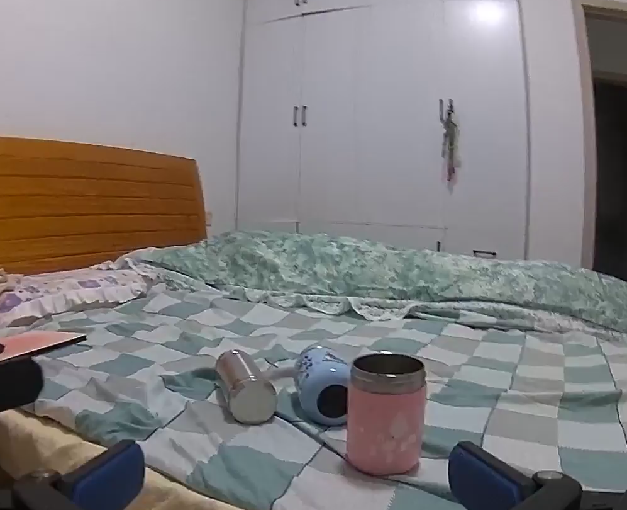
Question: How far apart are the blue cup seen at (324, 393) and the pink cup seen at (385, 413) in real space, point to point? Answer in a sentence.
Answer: The Euclidean distance from the blue cup seen at (324, 393) to the pink cup seen at (385, 413) measures 0.5 ft.

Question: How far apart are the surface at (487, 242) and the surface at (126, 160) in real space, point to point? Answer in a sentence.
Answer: The Euclidean distance from the surface at (487, 242) to the surface at (126, 160) measures 6.0 ft.

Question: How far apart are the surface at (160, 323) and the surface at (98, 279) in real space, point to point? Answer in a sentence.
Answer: The Euclidean distance from the surface at (160, 323) to the surface at (98, 279) measures 1.3 ft.

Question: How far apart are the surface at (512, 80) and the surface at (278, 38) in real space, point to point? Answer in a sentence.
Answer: The Euclidean distance from the surface at (512, 80) to the surface at (278, 38) measures 4.8 ft.

